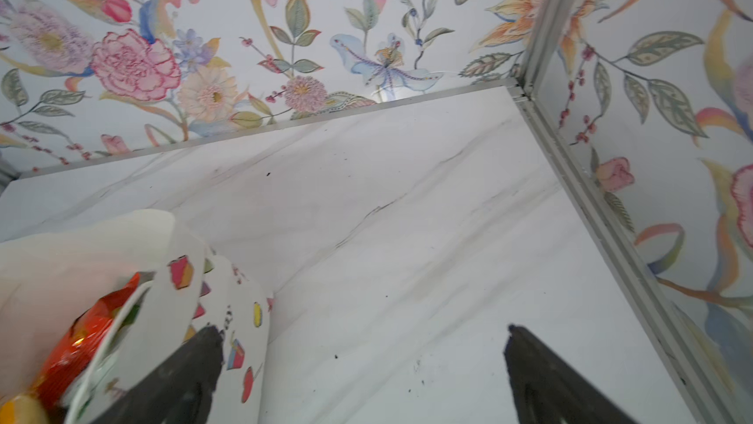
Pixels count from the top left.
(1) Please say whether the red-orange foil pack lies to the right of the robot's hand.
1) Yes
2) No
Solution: 2)
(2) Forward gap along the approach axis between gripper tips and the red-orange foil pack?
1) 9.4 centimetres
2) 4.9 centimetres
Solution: 1)
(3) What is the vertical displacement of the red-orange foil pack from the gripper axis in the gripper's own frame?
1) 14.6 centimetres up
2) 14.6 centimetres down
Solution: 2)
